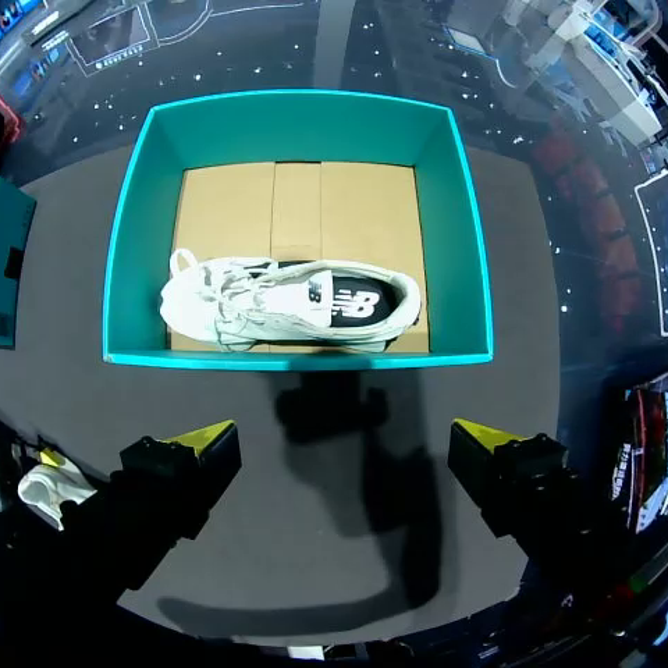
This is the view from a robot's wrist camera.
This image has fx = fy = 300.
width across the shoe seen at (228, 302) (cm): 7.3
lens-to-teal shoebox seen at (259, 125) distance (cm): 30.2
